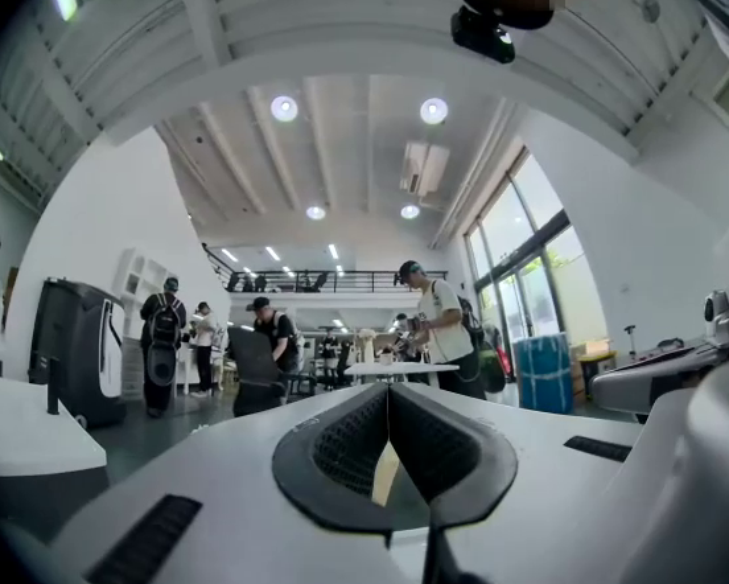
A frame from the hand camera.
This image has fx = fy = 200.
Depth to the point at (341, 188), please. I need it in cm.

Seen from the camera, the point at (341, 188) lies at a depth of 560 cm.

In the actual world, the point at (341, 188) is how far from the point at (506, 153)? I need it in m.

Between the point at (341, 188) and the point at (506, 153), the distance is 4.45 m.

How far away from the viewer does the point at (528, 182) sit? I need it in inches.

The estimated depth of the point at (528, 182) from the camera is 109 in.

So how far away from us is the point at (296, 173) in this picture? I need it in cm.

Looking through the camera, the point at (296, 173) is about 514 cm away.

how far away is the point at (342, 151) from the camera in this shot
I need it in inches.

The range from the camera to the point at (342, 151) is 175 in.

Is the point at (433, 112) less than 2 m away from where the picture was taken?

No

